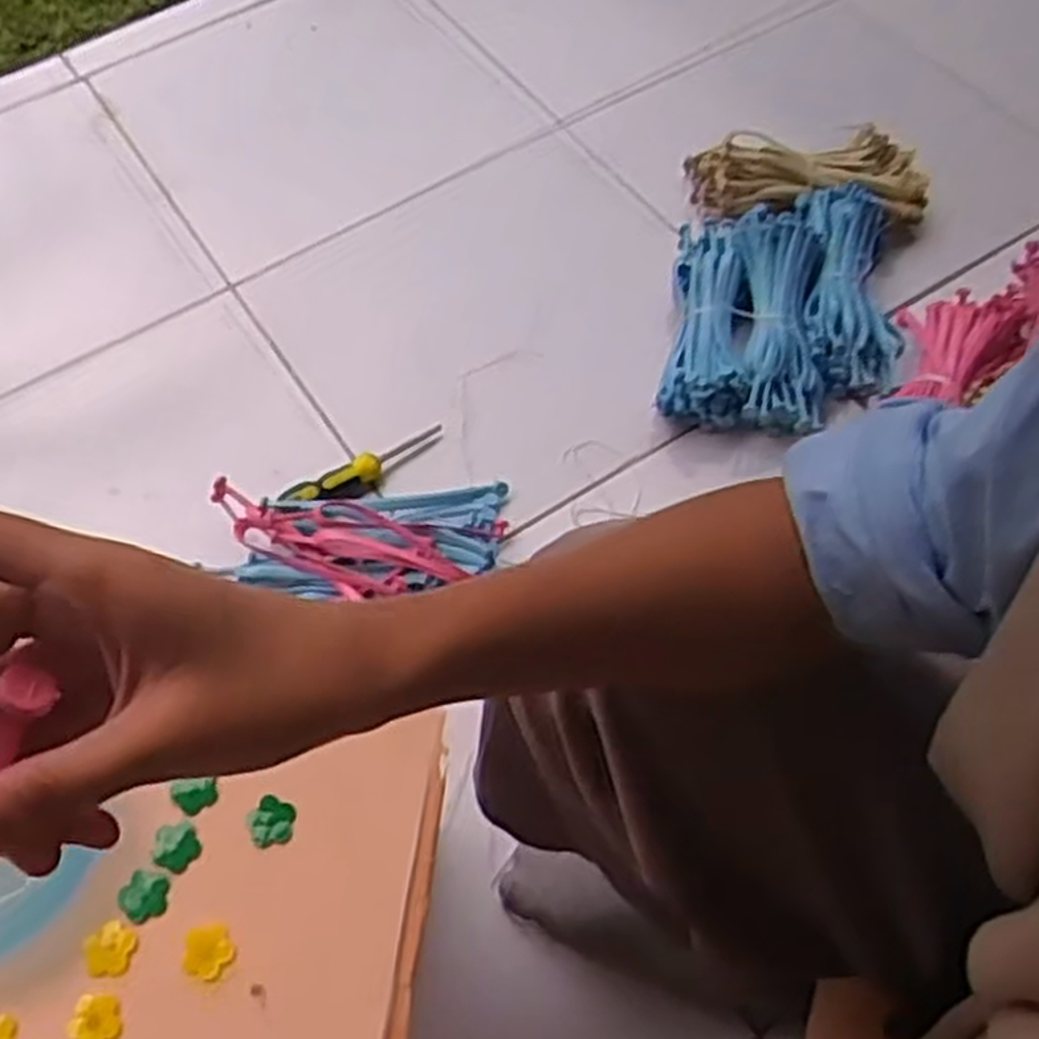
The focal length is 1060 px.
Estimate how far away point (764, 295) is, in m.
0.899
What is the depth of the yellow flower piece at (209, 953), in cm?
49.1
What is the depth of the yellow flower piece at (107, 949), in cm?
49.2
